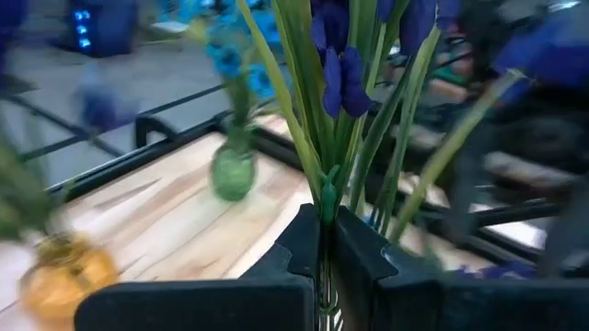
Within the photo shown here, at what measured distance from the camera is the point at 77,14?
9.098 ft

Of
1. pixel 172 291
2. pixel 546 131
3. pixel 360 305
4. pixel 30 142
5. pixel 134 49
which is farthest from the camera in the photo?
pixel 134 49

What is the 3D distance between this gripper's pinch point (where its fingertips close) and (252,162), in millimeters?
376

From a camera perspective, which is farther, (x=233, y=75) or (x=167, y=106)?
(x=167, y=106)

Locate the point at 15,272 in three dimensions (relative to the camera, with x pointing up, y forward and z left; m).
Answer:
(-0.114, 0.322, 0.308)

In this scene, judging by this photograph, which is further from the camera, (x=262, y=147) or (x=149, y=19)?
(x=149, y=19)

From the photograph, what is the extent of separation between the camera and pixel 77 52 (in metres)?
2.996

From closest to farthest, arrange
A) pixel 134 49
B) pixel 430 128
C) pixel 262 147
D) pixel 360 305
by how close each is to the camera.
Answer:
pixel 360 305 < pixel 430 128 < pixel 262 147 < pixel 134 49

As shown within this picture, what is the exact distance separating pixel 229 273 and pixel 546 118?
356 mm

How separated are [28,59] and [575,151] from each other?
3.668 m

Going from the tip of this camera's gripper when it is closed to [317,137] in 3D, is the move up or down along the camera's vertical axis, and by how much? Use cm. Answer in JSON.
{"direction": "up", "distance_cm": 2.9}

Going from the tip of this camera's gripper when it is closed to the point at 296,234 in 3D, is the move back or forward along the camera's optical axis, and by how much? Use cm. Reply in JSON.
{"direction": "back", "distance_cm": 3.0}

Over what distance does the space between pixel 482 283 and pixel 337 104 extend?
66mm

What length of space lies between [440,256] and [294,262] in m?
0.515

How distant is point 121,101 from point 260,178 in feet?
7.750

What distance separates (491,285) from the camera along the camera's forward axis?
0.117ft

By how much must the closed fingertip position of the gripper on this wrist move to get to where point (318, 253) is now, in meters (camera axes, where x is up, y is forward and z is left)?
(-0.002, -0.036, 0.005)

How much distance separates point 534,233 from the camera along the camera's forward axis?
0.612 metres

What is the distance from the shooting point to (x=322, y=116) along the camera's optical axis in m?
0.097

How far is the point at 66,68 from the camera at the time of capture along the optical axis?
2658mm

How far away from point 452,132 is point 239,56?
0.193m

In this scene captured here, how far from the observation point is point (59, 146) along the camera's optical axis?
1783mm

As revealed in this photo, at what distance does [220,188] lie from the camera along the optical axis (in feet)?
1.562

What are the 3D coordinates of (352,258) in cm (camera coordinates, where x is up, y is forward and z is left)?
(-2.2, 7.2, -1.3)

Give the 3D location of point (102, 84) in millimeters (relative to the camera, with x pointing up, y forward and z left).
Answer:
(738, 2585, 1707)

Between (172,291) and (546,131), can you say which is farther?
(546,131)

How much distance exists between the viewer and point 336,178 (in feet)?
0.328
